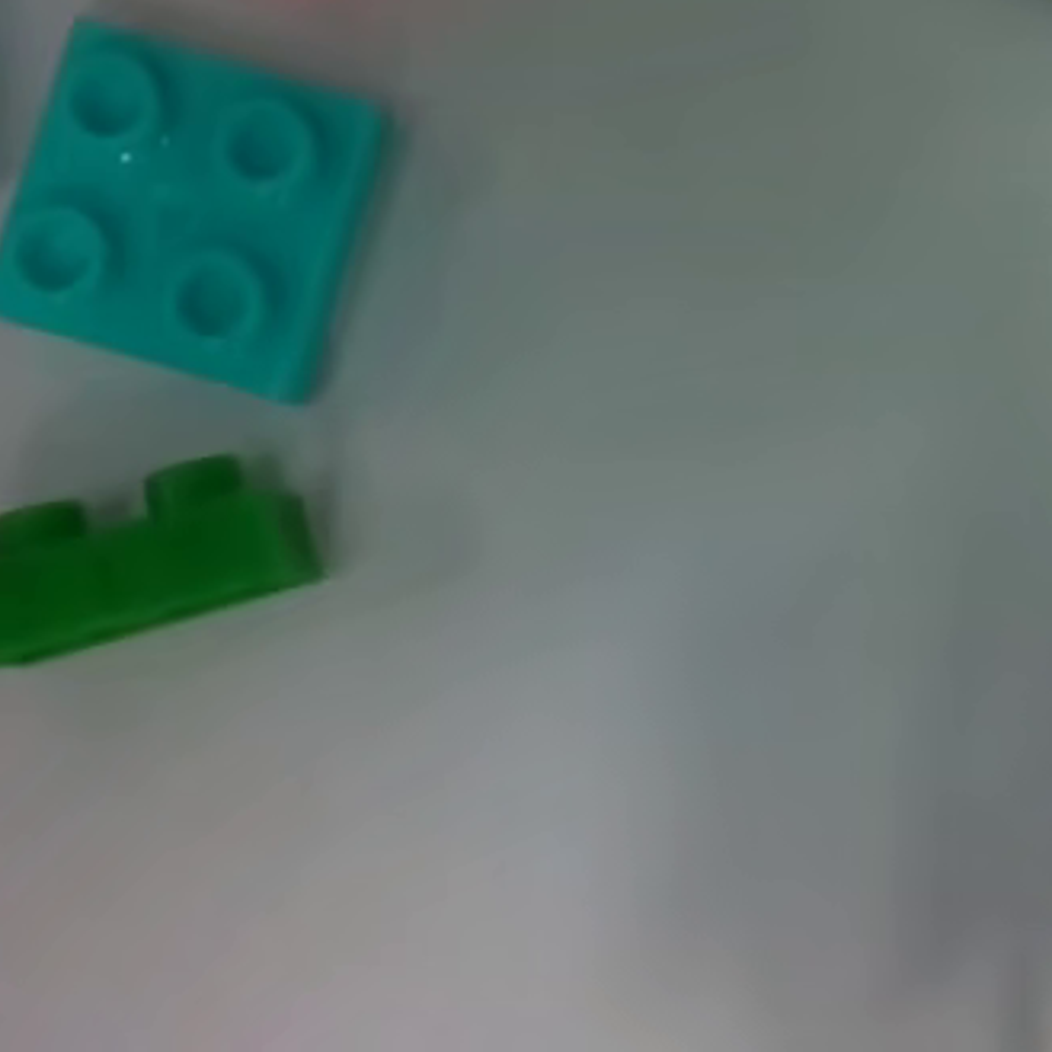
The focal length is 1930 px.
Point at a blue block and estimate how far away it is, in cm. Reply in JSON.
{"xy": [196, 187], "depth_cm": 19.1}
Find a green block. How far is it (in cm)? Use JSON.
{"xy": [62, 586], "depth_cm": 18.3}
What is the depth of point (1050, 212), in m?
0.200
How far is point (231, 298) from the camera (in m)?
0.190
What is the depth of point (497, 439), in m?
0.198
